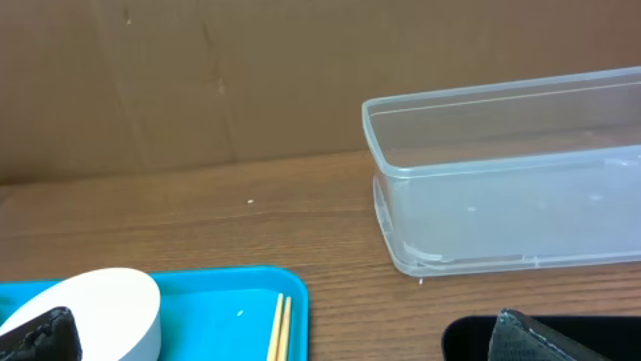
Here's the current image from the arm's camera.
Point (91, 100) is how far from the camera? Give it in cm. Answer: ~60.2 centimeters
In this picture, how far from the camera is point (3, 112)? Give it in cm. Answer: ~61.2 centimeters
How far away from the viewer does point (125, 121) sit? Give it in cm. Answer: ~61.6 centimeters
